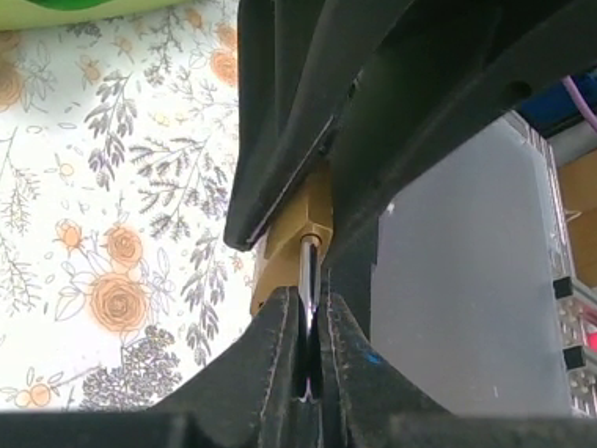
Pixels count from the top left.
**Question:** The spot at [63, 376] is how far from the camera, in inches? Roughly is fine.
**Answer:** 14 in.

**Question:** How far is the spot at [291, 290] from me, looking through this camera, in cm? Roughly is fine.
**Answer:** 14 cm.

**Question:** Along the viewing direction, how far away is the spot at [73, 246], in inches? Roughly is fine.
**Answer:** 16 in.

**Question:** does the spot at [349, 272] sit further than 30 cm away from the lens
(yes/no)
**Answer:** Yes.

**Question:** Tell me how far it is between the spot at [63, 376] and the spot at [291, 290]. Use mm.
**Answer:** 278 mm.

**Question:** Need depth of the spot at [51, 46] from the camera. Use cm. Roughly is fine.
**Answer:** 45 cm.

